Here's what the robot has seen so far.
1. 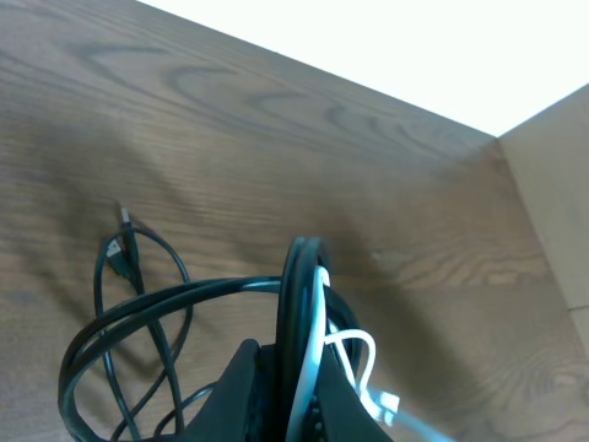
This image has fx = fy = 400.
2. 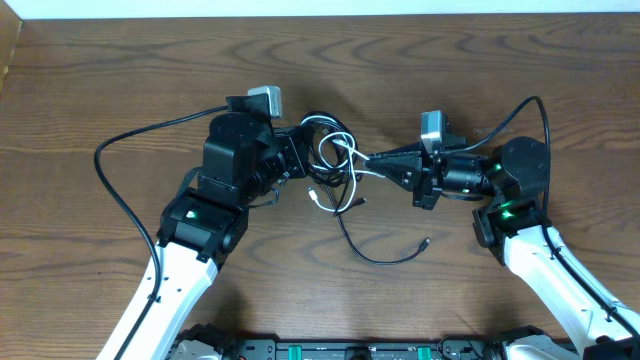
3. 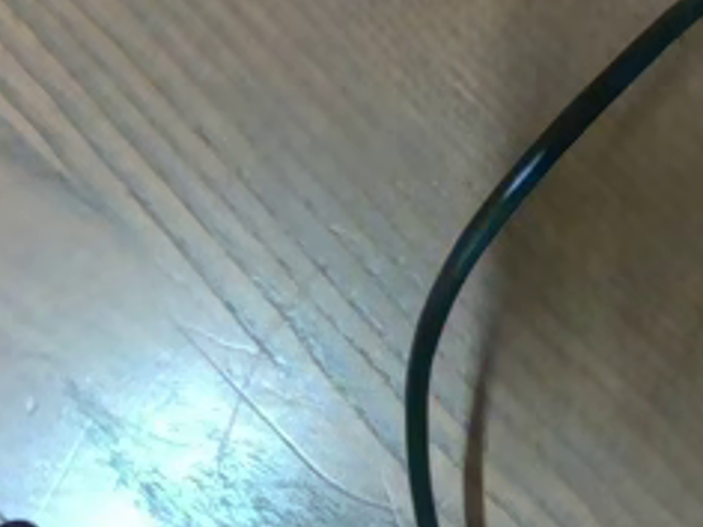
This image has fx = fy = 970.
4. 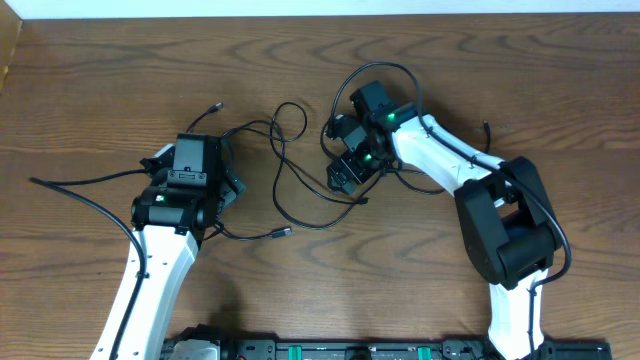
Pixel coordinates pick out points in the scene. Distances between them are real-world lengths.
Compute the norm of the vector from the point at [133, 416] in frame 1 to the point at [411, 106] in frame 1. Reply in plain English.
I get 68.5 cm.
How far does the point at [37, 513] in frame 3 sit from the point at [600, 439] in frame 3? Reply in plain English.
Straight line: 13.2 cm.
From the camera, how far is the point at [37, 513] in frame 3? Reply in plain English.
Somewhere near 24.3 cm.
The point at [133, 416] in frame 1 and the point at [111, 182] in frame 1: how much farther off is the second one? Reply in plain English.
About 6.1 cm further away.
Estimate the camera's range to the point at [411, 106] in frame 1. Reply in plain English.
Maybe 76.0 cm.
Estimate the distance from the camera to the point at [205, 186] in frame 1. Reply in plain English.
Estimated at 41.1 cm.
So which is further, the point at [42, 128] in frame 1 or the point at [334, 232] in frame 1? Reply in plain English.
The point at [334, 232] in frame 1 is the farther one.
